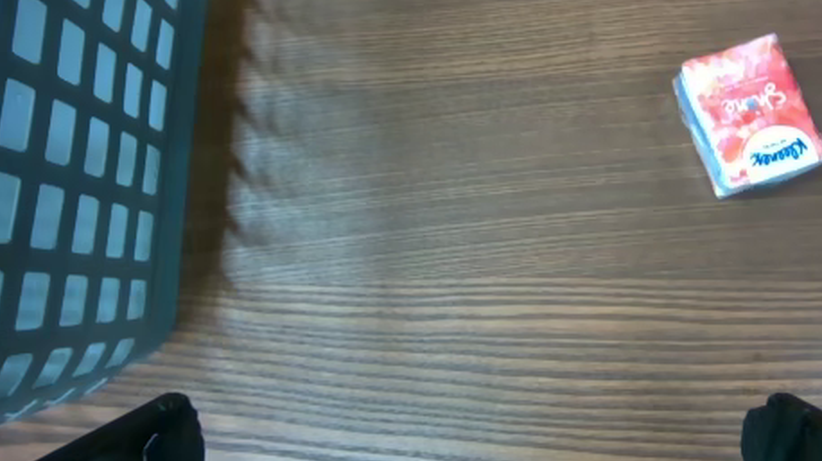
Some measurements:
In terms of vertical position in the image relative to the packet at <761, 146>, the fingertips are further down.
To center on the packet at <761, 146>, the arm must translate right.
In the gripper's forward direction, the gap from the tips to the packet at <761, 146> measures 0.213 m.
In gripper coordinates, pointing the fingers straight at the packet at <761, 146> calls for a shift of 0.143 m to the right and 0.025 m down.
